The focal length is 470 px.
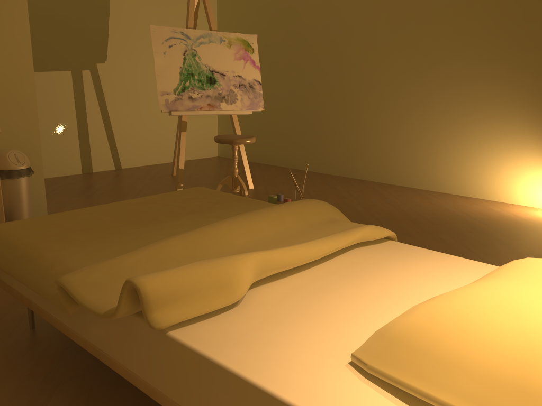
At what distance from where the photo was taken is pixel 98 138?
5170 millimetres

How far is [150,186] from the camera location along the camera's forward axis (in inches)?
178

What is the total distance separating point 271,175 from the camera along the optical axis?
5225 mm

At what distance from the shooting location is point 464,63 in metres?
4.22

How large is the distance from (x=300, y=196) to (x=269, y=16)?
8.80 ft

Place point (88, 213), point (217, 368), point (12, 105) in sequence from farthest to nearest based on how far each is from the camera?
1. point (12, 105)
2. point (88, 213)
3. point (217, 368)

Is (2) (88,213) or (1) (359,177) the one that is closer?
(2) (88,213)

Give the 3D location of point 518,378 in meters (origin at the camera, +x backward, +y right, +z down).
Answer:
(-0.77, 0.41, 0.29)

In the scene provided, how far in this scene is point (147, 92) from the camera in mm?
5545

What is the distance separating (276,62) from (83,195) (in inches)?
110

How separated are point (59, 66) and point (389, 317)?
4.58m

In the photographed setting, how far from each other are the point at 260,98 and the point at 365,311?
3.51m

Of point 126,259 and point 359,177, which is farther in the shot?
point 359,177

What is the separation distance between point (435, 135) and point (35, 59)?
3927 millimetres

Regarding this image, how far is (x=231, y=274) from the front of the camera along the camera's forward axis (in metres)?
1.22

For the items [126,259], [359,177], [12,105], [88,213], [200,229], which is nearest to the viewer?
[126,259]

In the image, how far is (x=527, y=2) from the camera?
3826 mm

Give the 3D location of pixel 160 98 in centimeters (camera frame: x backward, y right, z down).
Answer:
(-395, -93, -88)

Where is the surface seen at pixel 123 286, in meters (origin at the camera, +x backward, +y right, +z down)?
(-1.10, -0.35, 0.20)

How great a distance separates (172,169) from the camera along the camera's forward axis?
510 cm

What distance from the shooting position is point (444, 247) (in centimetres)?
296

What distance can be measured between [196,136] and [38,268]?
192 inches

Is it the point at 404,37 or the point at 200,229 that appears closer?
the point at 200,229
